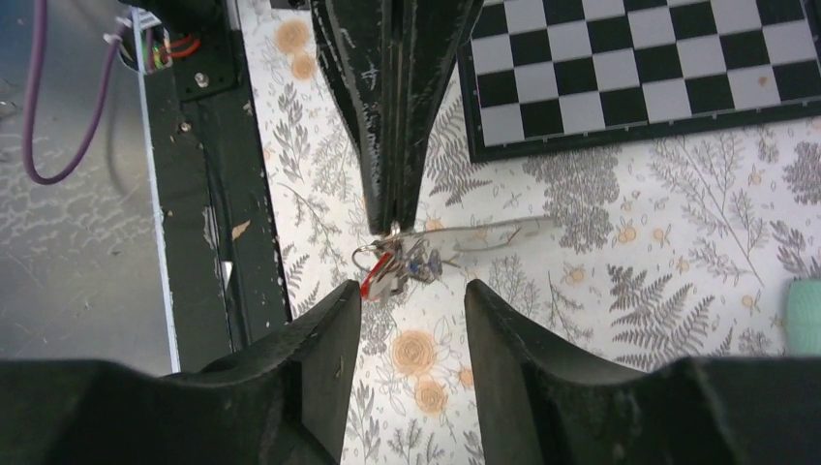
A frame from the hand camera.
(1) left or right for the chessboard at <589, 73>
Solution: right
(2) What distance is the chessboard at <589, 73> from the camera at? Answer in centimetres. Digits only.
Solution: 38.0
